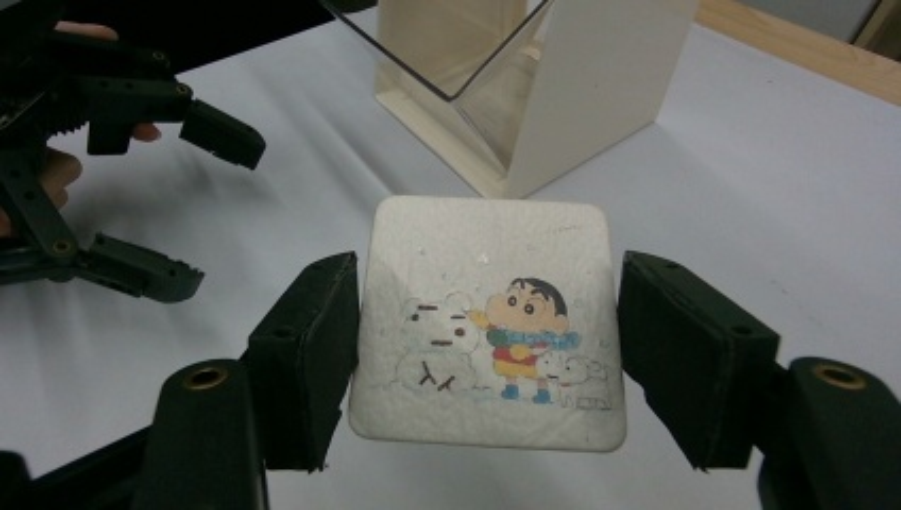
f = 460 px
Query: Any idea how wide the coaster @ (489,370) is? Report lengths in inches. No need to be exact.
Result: roughly 2in
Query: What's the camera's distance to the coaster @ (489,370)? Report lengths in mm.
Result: roughly 87mm
